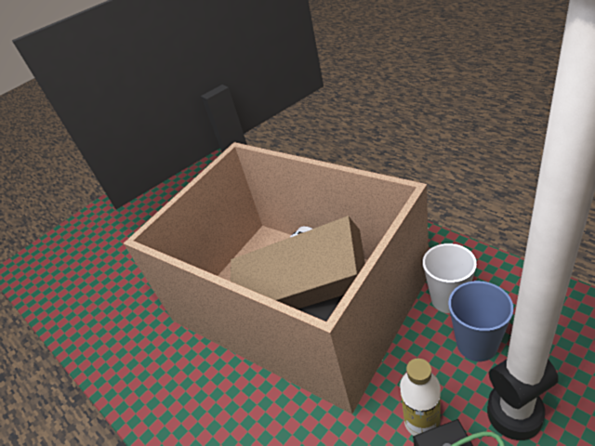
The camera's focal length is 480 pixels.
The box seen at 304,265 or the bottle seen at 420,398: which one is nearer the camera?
The bottle
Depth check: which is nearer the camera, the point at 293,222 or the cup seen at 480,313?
The cup seen at 480,313
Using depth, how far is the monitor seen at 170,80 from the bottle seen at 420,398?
Approx. 72.9 centimetres
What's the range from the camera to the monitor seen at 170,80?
Approx. 94.4 centimetres
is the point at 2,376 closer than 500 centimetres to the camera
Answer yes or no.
Yes
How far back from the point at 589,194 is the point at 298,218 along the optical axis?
Approx. 60.4 centimetres
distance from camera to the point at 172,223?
Approx. 85.5 centimetres
